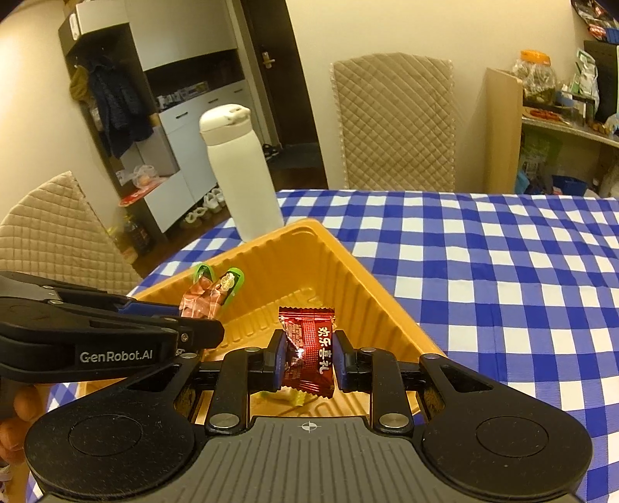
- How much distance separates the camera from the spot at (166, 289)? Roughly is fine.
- ~26 cm
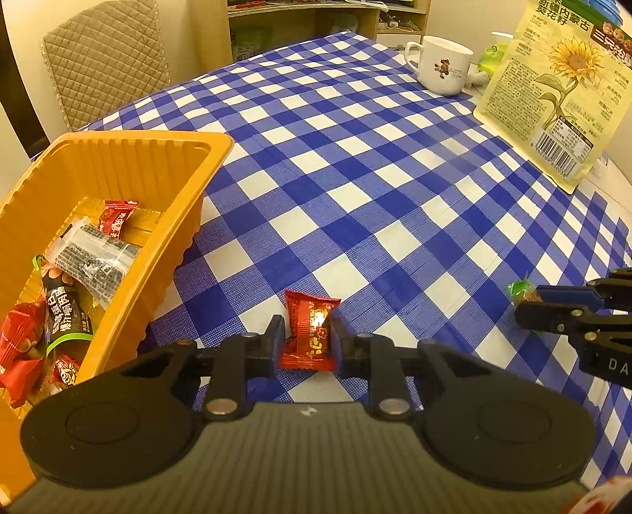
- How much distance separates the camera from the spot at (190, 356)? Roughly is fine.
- ~8 cm
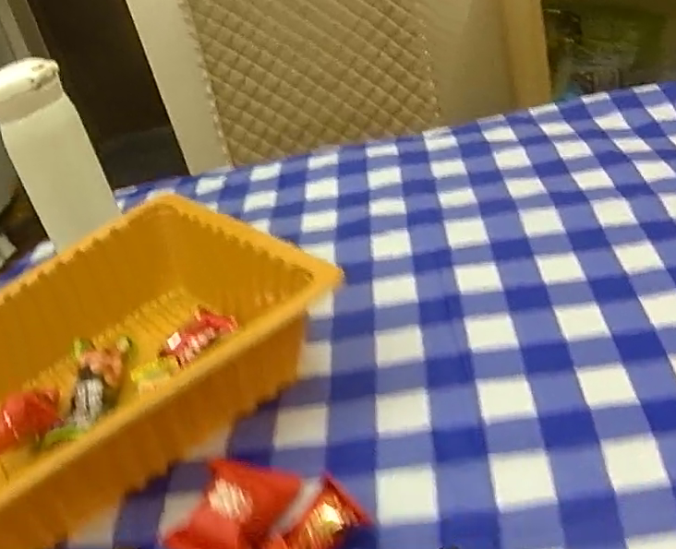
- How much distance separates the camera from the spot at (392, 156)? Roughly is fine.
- ~62 cm
